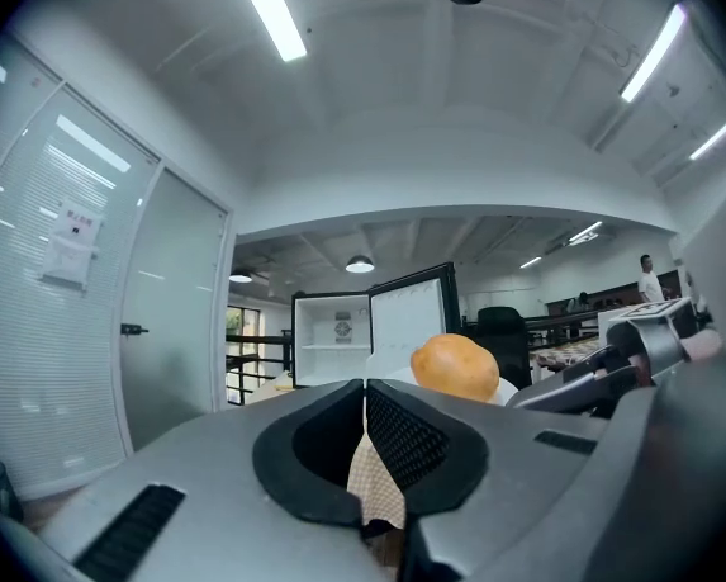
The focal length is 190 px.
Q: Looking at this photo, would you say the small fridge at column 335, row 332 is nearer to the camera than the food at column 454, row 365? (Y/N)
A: N
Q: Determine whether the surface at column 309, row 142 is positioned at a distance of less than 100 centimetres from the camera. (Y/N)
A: N
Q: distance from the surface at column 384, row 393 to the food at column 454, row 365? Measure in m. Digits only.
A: 0.107
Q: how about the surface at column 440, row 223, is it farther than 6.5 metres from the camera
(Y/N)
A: N
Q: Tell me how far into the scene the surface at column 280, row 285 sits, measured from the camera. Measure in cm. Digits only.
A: 470.9
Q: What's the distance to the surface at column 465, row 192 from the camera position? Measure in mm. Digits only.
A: 1654
